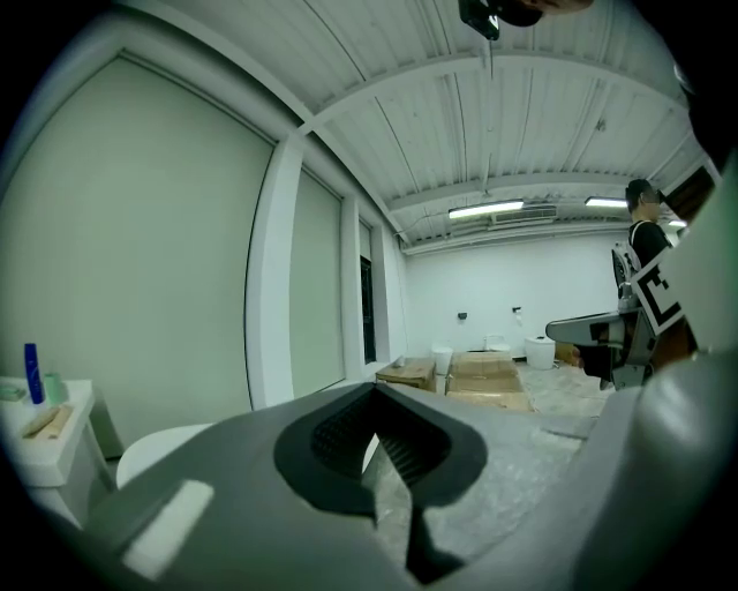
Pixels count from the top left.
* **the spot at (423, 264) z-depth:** 324 cm
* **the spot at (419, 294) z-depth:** 321 cm
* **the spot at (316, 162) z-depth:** 131 cm
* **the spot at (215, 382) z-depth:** 67 cm
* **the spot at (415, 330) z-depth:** 316 cm
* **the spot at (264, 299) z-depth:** 87 cm
